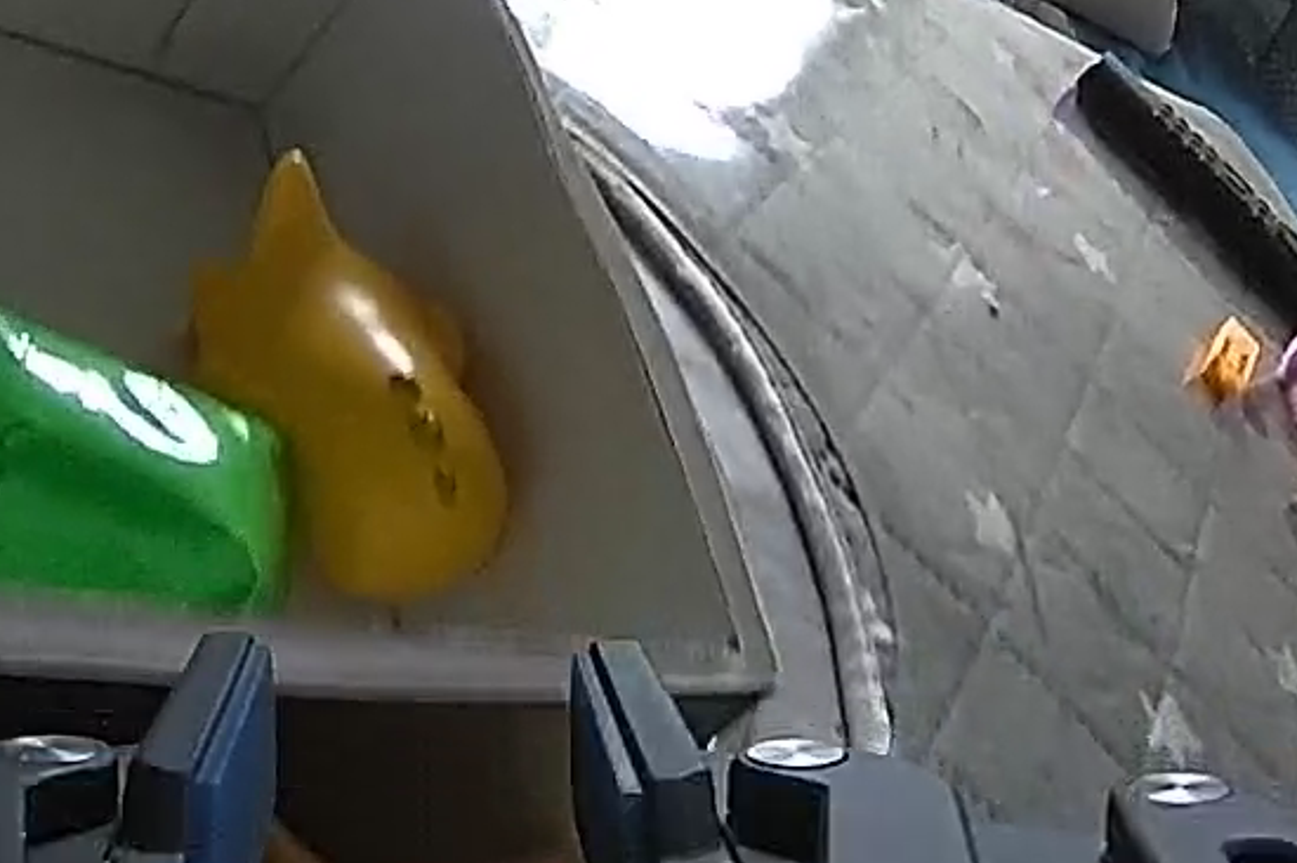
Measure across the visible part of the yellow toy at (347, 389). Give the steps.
Real span ≈ 7.0 cm
Opposite edges: (247, 229), (466, 581)
Span in the image = √((466 − 247)² + (581 − 229)²) = 415 px
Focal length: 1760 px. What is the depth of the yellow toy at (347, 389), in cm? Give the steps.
Depth = focal length × real span / span in the image = 1760 × 7.0 / 415 = 29.7 cm
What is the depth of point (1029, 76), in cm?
71.8
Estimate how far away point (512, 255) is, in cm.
30.1
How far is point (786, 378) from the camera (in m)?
0.43
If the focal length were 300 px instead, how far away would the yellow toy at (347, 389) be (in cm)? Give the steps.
Depth = focal length × real span / span in the image = 300 × 7.0 / 415 = 5.1 cm
